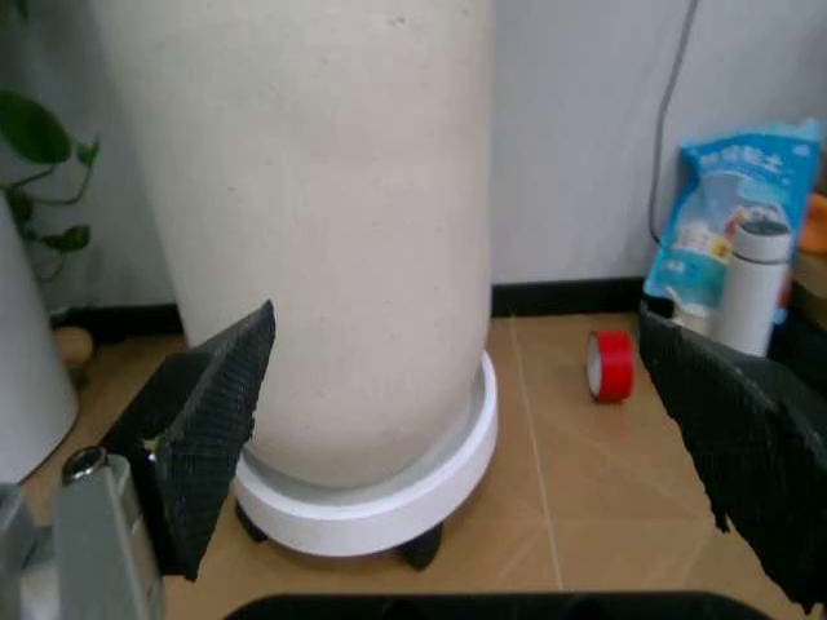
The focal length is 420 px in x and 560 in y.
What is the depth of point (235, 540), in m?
0.59
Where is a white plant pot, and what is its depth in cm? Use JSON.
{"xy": [312, 132], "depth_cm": 33.7}
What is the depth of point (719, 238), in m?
0.70
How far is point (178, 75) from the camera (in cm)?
33.6
